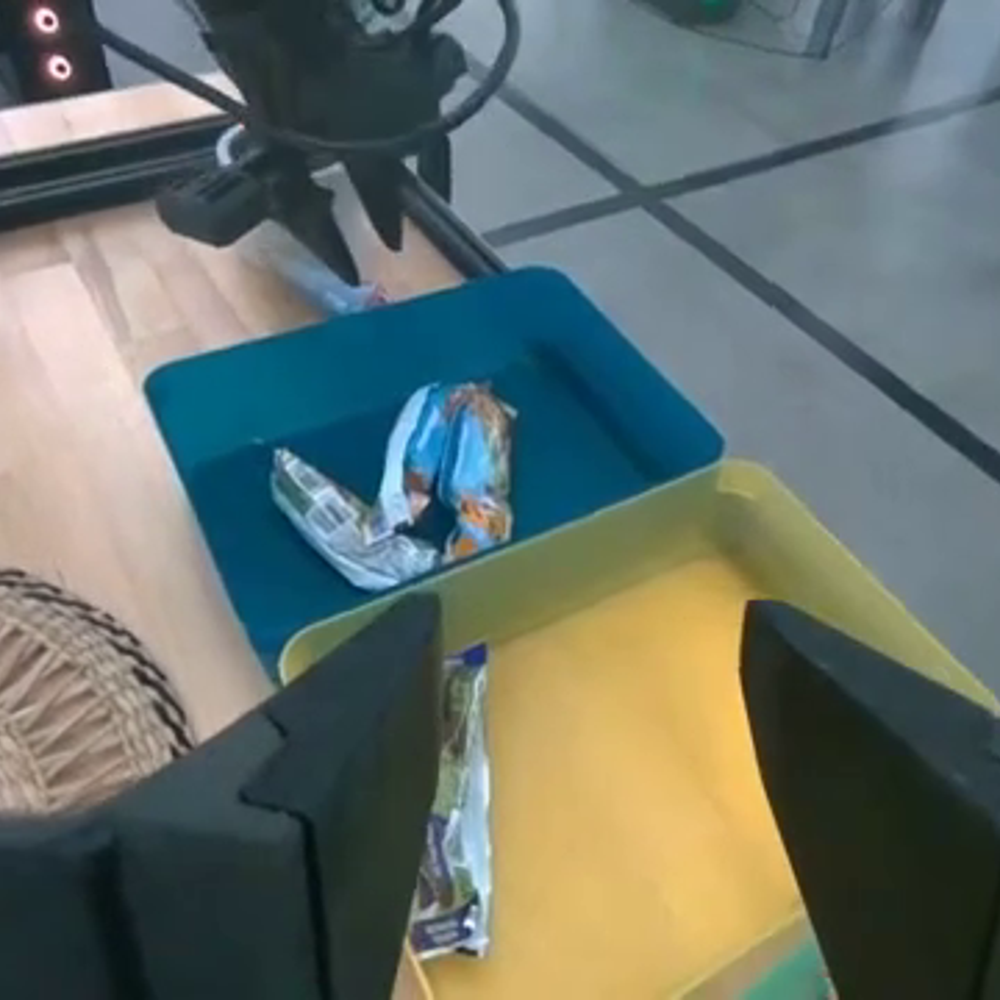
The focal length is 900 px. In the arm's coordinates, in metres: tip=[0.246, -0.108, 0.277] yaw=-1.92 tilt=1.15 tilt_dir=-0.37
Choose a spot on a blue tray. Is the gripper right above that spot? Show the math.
Blue tray: pixel (423, 487)
Spot straight below the gripper: below the picture
Error right in the picture ~ -0.042 m
Error up in the picture ~ 0.279 m
Picture right, in the arm's axes = (cos(yaw), sin(yaw)) = (cos(-1.92), sin(-1.92)) = (-0.342, -0.940)
Picture up, in the arm's axes = (-sin(yaw), cos(yaw)) = (0.940, -0.342)
Move = error right * picture right + error up * picture up = -0.042 * (-0.342, -0.940) + 0.279 * (0.940, -0.342) = (0.277, -0.056) m
Target = tip + move = (0.246, -0.108) + (0.277, -0.056) = (0.523, -0.164) m
Distance to move = sqrt(0.277**2 + (-0.056)**2) = 0.283 m
Lined up (within 0.02 m)? 0.283 >= 0.02, so no
